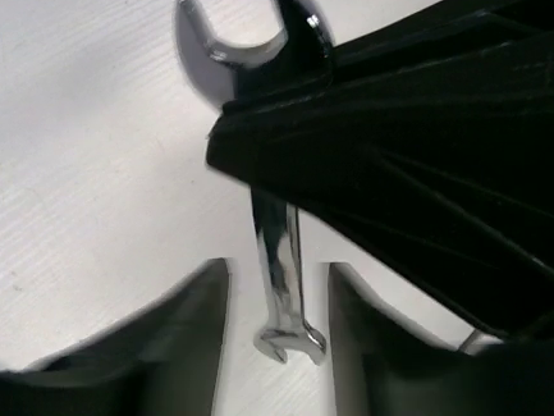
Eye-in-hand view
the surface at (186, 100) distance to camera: 28.3 cm
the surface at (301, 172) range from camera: 10.2 cm
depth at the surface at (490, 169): 8.4 cm
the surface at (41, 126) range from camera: 24.9 cm
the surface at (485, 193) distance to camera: 8.8 cm
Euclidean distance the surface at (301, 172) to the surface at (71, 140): 19.1 cm
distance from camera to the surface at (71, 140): 25.6 cm
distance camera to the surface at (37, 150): 24.9 cm
